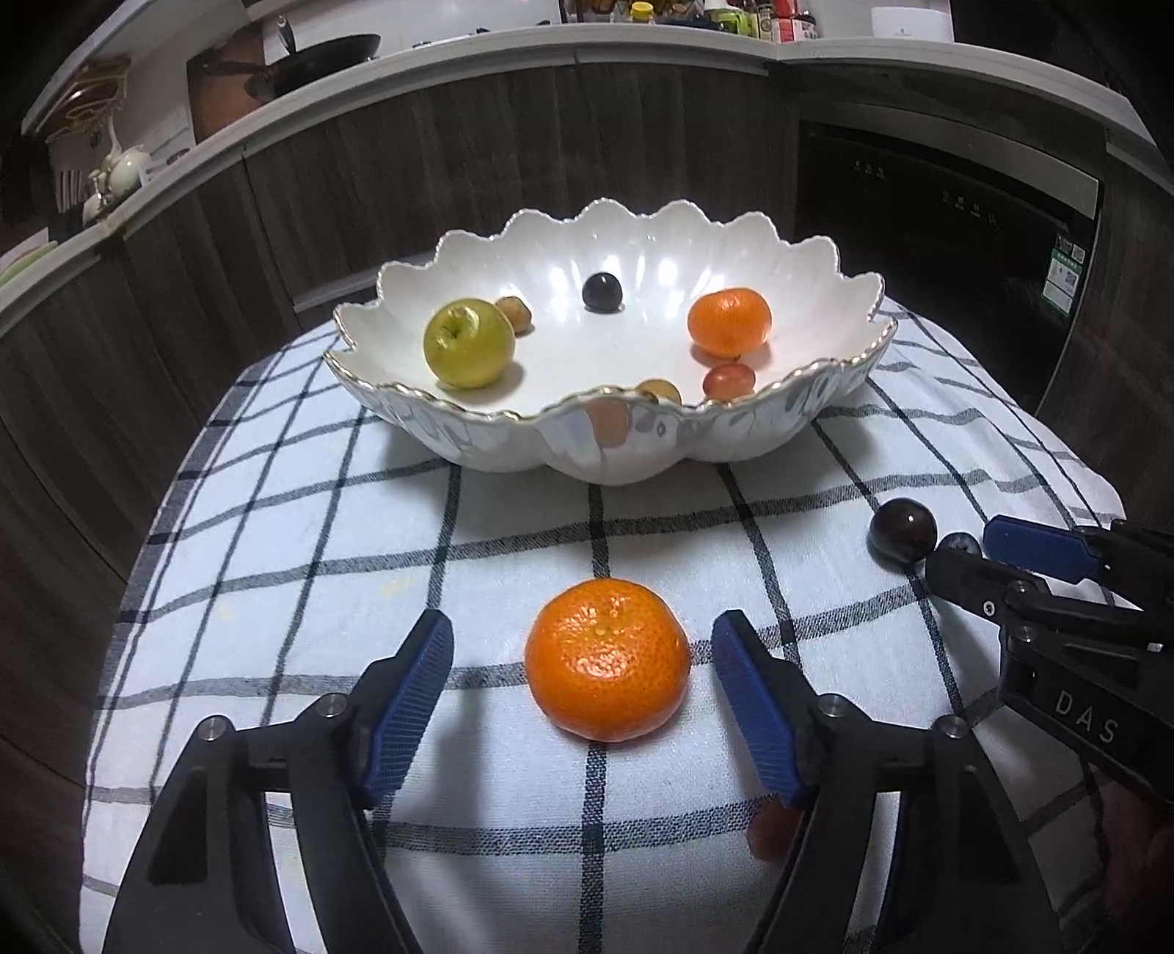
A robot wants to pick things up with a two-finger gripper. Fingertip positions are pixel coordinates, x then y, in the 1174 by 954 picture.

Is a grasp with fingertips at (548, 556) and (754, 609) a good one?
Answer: No

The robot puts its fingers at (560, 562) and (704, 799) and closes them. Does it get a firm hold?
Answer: Yes

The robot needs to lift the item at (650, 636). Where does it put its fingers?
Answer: [[496, 685], [722, 661]]

